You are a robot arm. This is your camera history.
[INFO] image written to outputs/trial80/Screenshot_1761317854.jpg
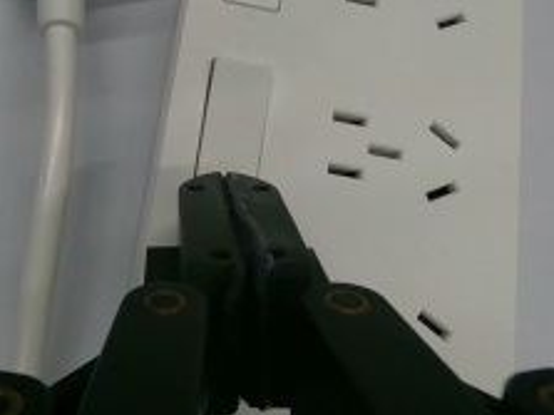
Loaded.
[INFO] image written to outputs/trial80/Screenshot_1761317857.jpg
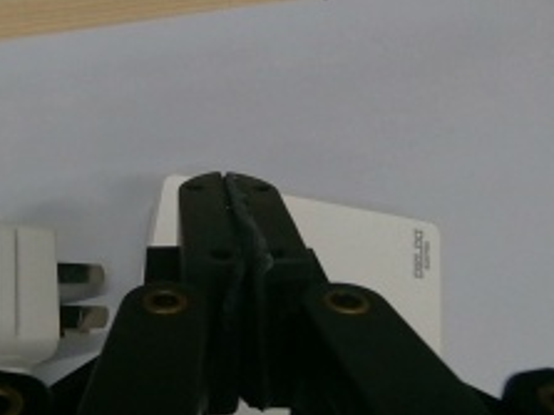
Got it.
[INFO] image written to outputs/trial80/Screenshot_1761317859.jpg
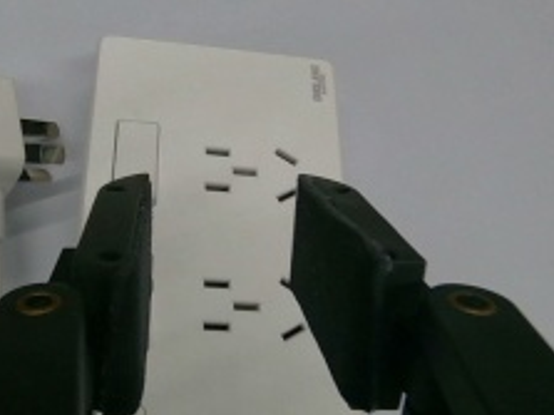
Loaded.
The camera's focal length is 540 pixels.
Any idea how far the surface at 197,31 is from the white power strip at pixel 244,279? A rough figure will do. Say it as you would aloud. eleven centimetres
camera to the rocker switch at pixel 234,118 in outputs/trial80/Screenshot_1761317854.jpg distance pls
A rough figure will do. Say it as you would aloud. twelve centimetres
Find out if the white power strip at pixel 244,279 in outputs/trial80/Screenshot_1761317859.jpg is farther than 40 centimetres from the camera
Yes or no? no
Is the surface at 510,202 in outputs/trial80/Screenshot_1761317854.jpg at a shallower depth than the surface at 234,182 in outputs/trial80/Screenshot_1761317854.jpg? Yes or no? no
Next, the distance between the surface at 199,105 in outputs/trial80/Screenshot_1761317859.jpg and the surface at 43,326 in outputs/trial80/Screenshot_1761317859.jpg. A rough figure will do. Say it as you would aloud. thirteen centimetres
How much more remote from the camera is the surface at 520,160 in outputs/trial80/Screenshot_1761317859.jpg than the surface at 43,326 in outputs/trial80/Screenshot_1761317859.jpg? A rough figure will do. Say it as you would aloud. eighteen centimetres
